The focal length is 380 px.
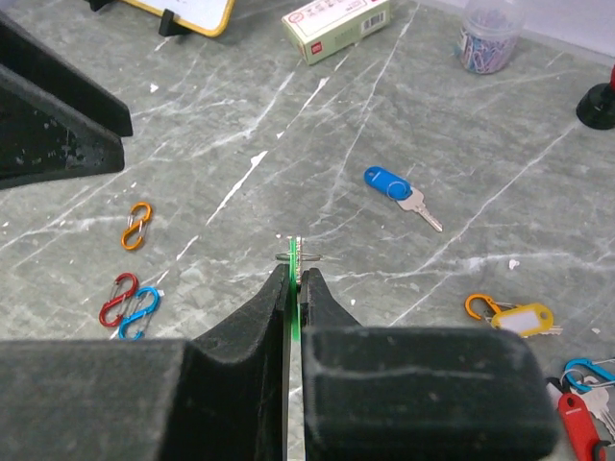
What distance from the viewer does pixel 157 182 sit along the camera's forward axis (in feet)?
1.312

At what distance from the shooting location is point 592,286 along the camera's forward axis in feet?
1.009

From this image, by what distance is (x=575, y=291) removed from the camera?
308 mm

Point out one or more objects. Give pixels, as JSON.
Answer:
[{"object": "small metal ring", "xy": [298, 256]}]

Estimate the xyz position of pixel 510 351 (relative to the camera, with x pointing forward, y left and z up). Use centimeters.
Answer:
(3.3, -1.7, -1.1)

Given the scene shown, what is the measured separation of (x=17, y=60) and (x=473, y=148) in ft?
1.163

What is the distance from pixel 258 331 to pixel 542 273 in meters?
0.311

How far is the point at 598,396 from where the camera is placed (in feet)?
0.898

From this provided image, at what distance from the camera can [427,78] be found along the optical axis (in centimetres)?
41.3

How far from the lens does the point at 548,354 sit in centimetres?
29.1

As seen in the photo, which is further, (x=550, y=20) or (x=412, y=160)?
(x=550, y=20)

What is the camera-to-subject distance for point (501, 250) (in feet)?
1.078

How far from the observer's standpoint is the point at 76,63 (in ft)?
1.615

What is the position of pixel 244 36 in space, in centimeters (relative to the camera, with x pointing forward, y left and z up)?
(47.4, 8.9, 24.1)

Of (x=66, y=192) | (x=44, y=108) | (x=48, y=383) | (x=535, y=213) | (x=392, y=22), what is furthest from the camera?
(x=392, y=22)

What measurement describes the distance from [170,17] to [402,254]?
39.2 cm

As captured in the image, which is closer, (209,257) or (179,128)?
(209,257)

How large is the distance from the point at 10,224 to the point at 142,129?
0.565 feet
